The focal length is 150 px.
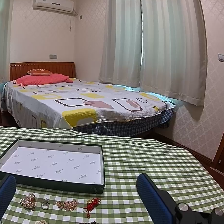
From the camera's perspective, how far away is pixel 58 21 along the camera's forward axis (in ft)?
8.38

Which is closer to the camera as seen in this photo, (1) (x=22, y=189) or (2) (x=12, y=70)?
(1) (x=22, y=189)

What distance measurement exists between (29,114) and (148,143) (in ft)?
2.99

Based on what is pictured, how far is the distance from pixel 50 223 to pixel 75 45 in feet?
10.69

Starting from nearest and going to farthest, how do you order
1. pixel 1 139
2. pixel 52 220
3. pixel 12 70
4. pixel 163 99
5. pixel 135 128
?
pixel 52 220, pixel 1 139, pixel 135 128, pixel 163 99, pixel 12 70

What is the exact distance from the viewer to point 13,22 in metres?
1.90

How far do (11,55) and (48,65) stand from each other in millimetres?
760

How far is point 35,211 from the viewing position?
242 mm

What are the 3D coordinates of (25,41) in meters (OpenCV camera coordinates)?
(-1.465, -1.389, 2.188)

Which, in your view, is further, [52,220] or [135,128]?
[135,128]

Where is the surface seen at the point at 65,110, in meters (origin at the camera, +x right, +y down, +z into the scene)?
(-0.252, -0.009, 0.784)

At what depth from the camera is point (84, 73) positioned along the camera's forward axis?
2879 millimetres

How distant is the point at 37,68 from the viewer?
2.44 m

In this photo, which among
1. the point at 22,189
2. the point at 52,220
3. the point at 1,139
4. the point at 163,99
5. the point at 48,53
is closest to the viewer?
the point at 52,220

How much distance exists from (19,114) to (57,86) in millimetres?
691

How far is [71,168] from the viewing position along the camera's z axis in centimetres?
41.9

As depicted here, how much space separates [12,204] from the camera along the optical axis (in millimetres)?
237

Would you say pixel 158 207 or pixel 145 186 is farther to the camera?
pixel 145 186

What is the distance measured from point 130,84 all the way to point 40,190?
6.218ft

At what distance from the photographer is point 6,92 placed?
70.58 inches

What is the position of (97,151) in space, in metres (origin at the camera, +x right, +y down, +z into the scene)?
(-0.052, 0.145, 0.527)

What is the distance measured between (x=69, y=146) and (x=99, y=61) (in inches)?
89.79

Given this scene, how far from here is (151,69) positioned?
5.985ft
